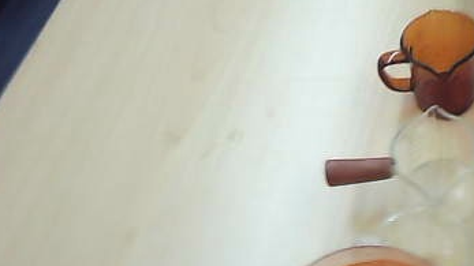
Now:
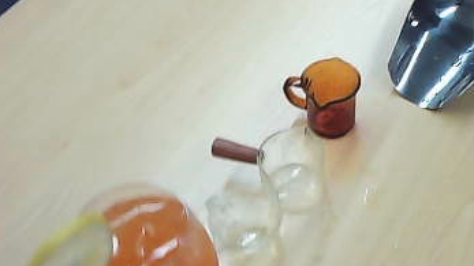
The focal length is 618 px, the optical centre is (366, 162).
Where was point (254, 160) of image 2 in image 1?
[387, 172]
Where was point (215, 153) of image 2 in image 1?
[332, 181]
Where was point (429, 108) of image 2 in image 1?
out of view
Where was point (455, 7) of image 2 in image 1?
out of view
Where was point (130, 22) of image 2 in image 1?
[149, 64]
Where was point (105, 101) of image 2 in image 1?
[159, 166]
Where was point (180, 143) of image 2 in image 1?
[273, 186]
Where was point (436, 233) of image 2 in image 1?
out of view
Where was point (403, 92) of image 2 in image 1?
out of view
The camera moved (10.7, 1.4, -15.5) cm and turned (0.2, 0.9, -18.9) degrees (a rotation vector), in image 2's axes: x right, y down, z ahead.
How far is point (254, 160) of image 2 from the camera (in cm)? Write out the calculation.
Match in image 1: (387, 172)
Lens distortion: small
Without the rotation = (387, 172) rotated by (-0.2, -0.9, 18.9) degrees = (373, 179)
Parallax in x = 373 - 254 = 119 px
Pixels from centre = 373 - 366 = 7 px
Depth = (focal length · move right - pixels from centre · move ahead) / parallax = (618 · 10.7 - 7 · (-15.5)) / 119 = (6612.6 - (-108.5)) / 119 = 6721.1 / 119 = 56.5 cm
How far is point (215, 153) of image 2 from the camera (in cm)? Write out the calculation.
Match in image 1: (332, 181)
Lens distortion: small
Without the rotation = (332, 181) rotated by (-0.2, -0.9, 18.9) degrees = (318, 170)
Parallax in x = 318 - 215 = 103 px
Pixels from centre = 318 - 366 = -48 px
Depth = (focal length · move right - pixels from centre · move ahead) / parallax = (618 · 10.7 - (-48) · (-15.5)) / 103 = (6612.6 - 744) / 103 = 5868.6 / 103 = 57.0 cm
